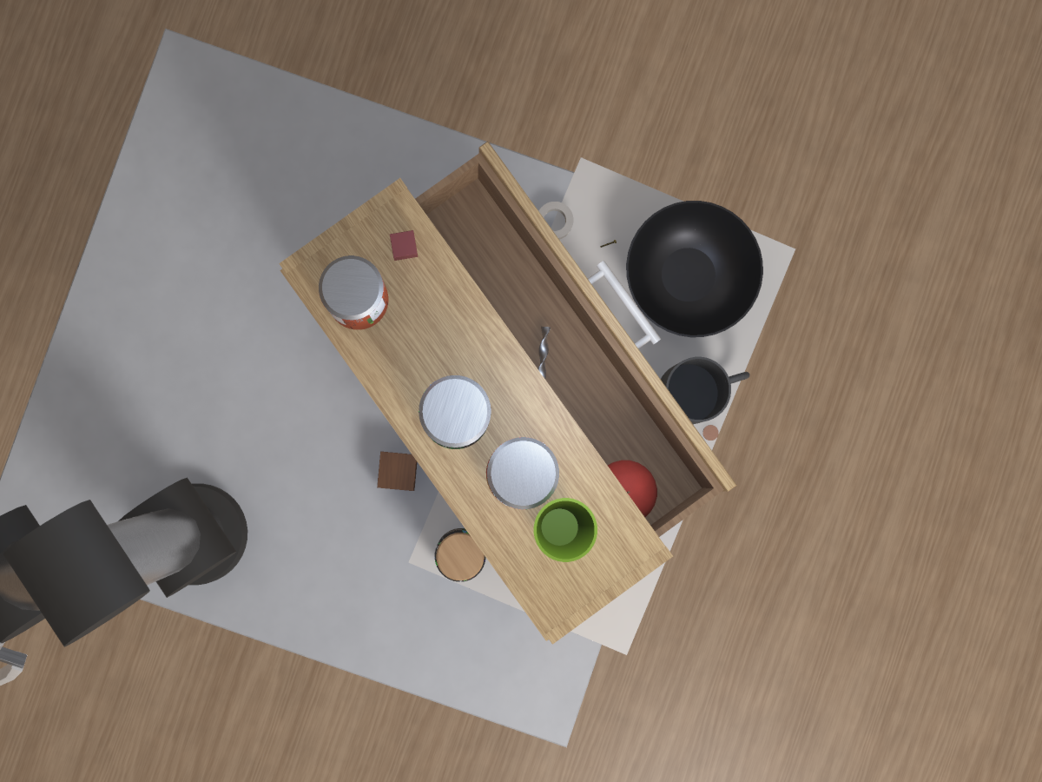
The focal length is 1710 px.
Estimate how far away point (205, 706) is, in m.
3.304
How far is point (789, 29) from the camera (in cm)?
341.1
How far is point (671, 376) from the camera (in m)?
2.448
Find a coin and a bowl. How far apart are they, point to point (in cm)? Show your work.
Coin: pixel (710, 433), depth ~ 244.7 cm
Bowl: pixel (695, 268), depth ~ 245.7 cm
Offset across the image ~ 23.6 cm
Depth offset = 245.7 - 244.7 = 1.0 cm
Distance = sqrt(offset across the image**2 + depth offset**2) = sqrt(23.6**2 + 1.0**2) = 23.6 cm
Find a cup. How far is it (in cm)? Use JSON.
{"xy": [565, 529], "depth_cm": 185.3}
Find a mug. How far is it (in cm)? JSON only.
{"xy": [701, 387], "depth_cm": 244.8}
